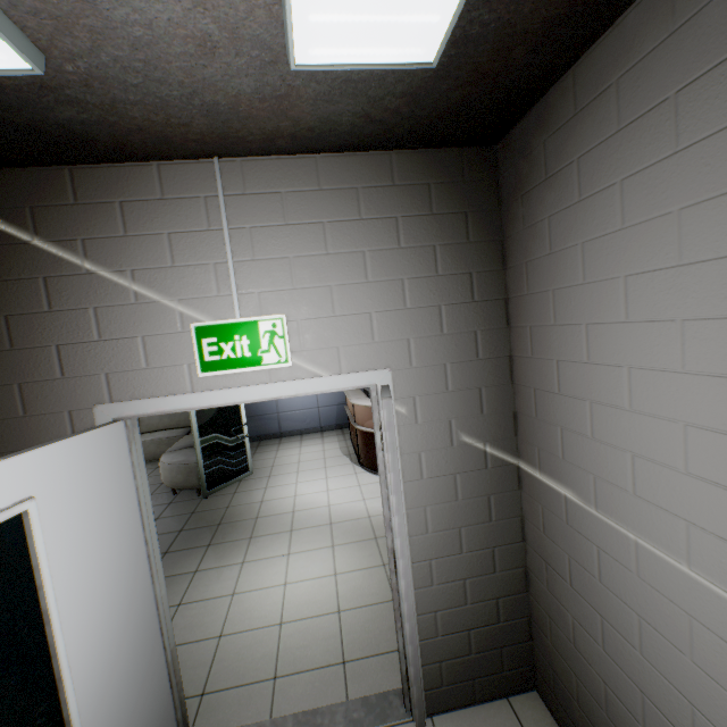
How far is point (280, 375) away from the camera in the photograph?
1970mm

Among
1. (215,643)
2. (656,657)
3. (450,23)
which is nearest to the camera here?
(450,23)

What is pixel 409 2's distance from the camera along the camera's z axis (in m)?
1.01

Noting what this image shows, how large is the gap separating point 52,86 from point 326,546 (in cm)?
426

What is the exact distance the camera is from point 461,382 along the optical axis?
2115 millimetres

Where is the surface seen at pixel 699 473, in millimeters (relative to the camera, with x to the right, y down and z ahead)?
(1050, 343, 1137)

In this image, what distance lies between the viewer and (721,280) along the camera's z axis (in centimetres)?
101

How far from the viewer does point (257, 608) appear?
3320mm

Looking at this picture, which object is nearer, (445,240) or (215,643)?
(445,240)

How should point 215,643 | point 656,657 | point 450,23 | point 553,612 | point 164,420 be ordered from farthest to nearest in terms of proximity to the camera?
point 164,420 → point 215,643 → point 553,612 → point 656,657 → point 450,23

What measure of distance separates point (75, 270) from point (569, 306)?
92.6 inches

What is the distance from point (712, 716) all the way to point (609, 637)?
1.44 ft

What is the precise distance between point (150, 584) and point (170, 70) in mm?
2305

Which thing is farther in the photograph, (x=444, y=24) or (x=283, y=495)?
(x=283, y=495)

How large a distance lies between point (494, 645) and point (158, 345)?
105 inches

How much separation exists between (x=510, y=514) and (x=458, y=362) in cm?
100

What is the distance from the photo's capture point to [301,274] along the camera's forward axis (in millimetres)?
1944

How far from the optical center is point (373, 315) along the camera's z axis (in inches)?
79.3

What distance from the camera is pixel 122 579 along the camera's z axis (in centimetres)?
174

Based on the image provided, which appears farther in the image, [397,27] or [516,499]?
[516,499]

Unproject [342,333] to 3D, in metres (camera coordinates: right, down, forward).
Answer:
(-0.12, -0.17, 2.00)

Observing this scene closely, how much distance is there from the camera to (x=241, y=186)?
187 cm

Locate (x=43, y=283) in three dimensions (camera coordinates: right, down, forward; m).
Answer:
(-1.57, -0.39, 1.78)
